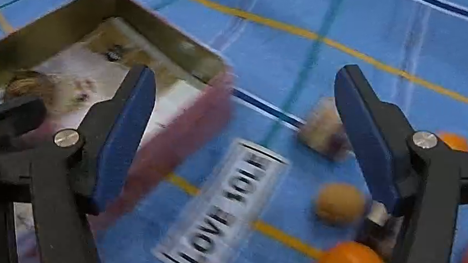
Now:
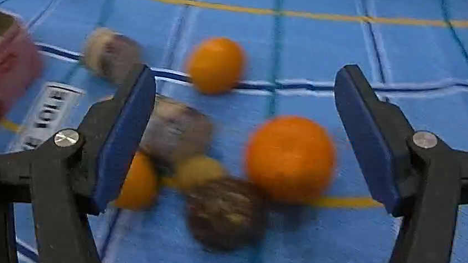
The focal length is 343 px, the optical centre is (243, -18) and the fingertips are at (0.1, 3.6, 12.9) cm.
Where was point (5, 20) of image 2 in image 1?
[176, 40]
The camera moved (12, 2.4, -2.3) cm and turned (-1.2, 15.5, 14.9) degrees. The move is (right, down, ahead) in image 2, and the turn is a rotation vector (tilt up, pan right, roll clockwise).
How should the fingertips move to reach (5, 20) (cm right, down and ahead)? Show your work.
Match in image 1: (176, 40)
Lens distortion: too large to triangulate
Depth by eye: about 23.5 cm
Right of the camera: about -19.9 cm
Down from the camera: about 3.3 cm
From the fingertips = (right, down, depth) - fingertips = (-19.9, 3.3, 23.5) - (0.1, 3.6, 12.9) = (-20.0, -0.3, 10.6) cm
Would the fingertips close on that exact spot? no
